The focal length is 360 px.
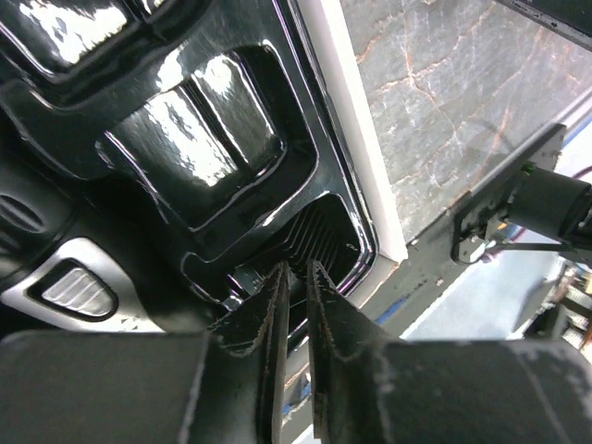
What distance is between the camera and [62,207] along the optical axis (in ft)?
0.286

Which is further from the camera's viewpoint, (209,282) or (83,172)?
(209,282)

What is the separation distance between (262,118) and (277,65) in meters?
0.017

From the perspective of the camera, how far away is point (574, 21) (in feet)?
0.475

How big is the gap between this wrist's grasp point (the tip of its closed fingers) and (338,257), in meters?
0.025

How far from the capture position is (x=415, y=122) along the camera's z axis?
24.3 centimetres

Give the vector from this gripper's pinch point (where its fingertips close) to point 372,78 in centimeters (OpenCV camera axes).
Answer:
(4.1, -10.0, 5.2)

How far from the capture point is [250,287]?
5.53 inches

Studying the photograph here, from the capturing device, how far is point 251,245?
128 mm

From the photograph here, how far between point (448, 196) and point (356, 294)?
0.599 feet

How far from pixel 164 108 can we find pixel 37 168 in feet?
0.106

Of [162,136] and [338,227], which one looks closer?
[162,136]

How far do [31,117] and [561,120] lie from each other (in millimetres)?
504

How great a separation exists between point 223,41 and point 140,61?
0.021 m

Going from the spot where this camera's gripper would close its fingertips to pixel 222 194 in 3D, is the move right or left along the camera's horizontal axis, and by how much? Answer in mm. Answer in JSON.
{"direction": "left", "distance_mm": 24}

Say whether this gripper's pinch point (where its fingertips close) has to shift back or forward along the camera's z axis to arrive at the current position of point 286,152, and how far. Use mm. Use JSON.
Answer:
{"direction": "back", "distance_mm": 28}

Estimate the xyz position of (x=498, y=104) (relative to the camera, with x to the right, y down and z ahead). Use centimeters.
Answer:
(16.7, -10.1, 30.5)

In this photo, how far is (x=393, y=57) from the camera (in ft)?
0.672

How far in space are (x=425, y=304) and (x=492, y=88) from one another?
21.4cm

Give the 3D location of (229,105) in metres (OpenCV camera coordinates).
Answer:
(-0.020, -0.034, 0.103)

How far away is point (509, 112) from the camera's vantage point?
32.4cm

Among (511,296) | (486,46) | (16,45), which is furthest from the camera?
(511,296)

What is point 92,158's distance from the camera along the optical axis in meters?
0.086

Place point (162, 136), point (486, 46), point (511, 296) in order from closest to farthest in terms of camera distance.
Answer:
point (162, 136) → point (486, 46) → point (511, 296)

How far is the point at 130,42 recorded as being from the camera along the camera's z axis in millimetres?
84

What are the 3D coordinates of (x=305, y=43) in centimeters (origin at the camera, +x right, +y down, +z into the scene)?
(0.1, -5.0, 10.0)

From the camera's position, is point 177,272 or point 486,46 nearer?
point 177,272
